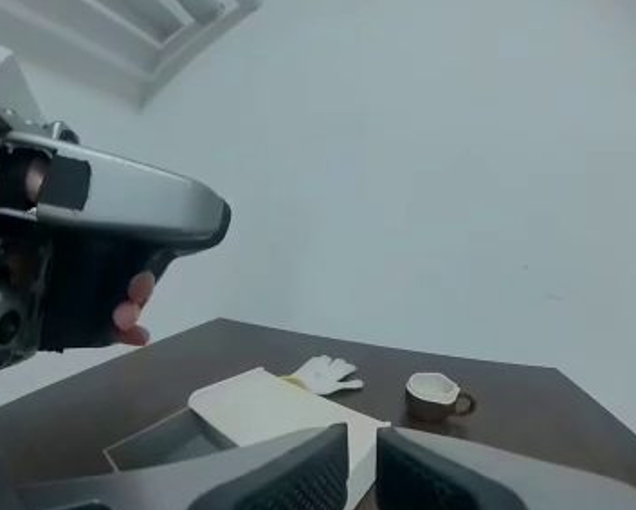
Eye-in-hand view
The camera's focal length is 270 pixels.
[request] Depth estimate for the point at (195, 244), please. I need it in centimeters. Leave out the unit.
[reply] 12.4
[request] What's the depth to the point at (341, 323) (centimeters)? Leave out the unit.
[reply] 89.4
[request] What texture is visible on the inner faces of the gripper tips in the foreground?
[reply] The inner faces of the gripper tips bear a fine, textured grid-like pattern.
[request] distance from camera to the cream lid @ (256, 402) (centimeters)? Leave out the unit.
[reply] 36.3
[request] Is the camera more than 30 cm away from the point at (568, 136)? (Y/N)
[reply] Y
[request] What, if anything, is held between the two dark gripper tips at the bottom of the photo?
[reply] Nothing is clearly held between the two dark gripper tips.
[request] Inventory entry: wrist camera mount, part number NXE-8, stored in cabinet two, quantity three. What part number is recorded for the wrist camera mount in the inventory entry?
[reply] NXE-8
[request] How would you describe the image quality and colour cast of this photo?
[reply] The image is somewhat soft, with a cool, bluish cast.
